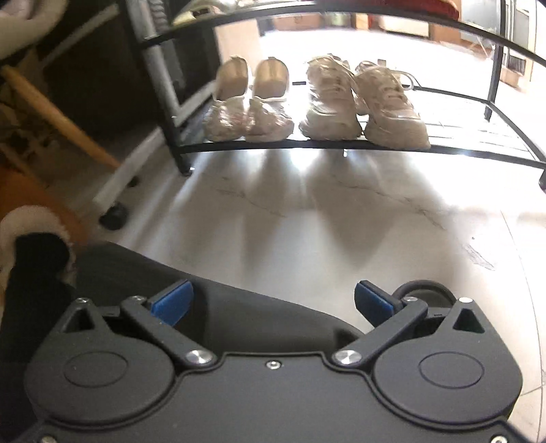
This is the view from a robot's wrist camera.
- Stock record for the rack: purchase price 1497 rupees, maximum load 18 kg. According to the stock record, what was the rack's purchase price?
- 1497 rupees
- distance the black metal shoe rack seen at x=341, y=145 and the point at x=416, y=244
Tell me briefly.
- About 18.1 cm apart.
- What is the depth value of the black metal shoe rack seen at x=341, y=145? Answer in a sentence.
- The depth is 36.1 cm.
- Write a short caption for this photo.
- A robot gripper reaches toward a low rack holding two pairs of light-coloured shoes.
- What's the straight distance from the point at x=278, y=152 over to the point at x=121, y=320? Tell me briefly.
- Roughly 41.4 cm in a straight line.
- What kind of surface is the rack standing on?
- It is standing on a pale, shiny tiled floor.
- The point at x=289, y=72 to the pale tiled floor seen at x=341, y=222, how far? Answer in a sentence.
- They're about 30.3 cm apart.
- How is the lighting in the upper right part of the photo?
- Very bright, with glare
